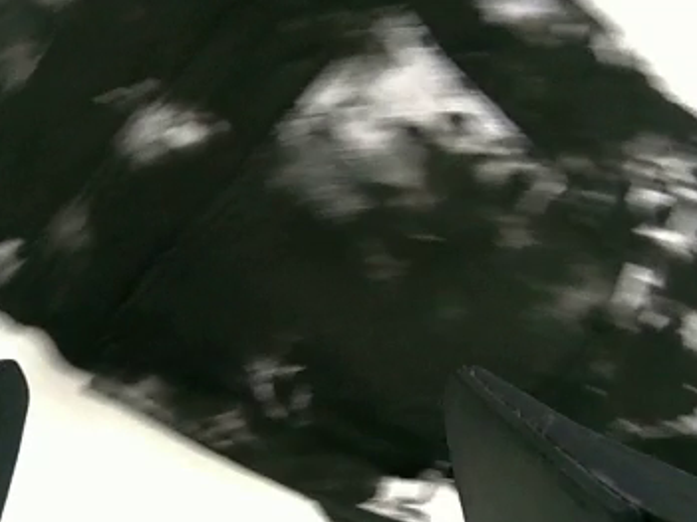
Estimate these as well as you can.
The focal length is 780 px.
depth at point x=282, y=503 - 336 mm.
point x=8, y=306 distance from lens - 284 mm.
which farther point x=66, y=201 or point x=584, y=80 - Point x=584, y=80.
